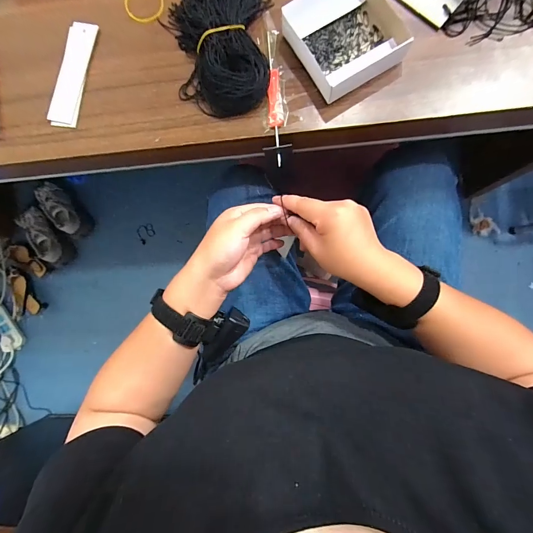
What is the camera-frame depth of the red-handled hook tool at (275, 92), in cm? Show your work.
Edges: (271, 29), (277, 167)
Real span across the line of sight ≈ 15.4 cm
Apparent span = sqrt((277 - 271)^2 + (167 - 29)^2) = 138 px
Focal length ≈ 300 px
Distance from the camera = focal length * real span / apparent span = 300 * 15.4 / 138 = 33.5 cm
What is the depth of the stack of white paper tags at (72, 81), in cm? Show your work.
Edges: (84, 23), (60, 127)
Real span across the line of sight ≈ 12.9 cm
Apparent span = sqrt((84 - 60)^2 + (127 - 23)^2) = 107 px
Distance from the camera = focal length * real span / apparent span = 300 * 12.9 / 107 = 36.2 cm
